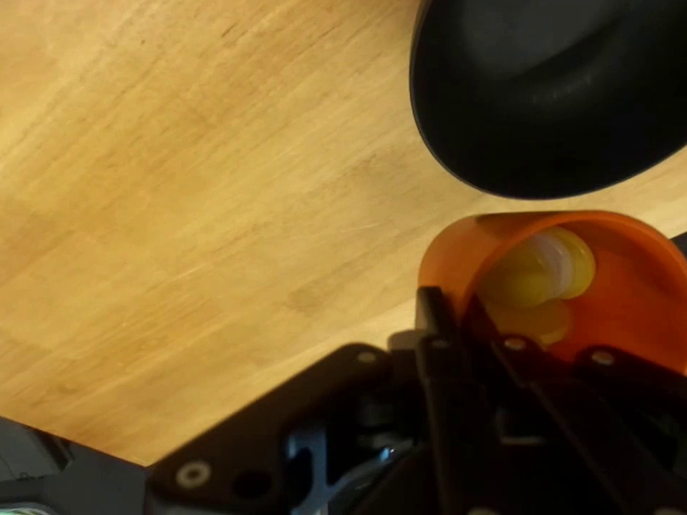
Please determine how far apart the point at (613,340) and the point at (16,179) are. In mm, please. About 367 mm, straight-line.
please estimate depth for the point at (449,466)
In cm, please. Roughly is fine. Maybe 8 cm.
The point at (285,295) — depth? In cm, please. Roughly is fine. Estimated at 45 cm.
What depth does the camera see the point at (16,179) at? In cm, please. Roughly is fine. I'd say 36 cm.
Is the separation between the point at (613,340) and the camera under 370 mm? yes
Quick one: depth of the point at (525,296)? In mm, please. The camera is 197 mm from the point at (525,296).
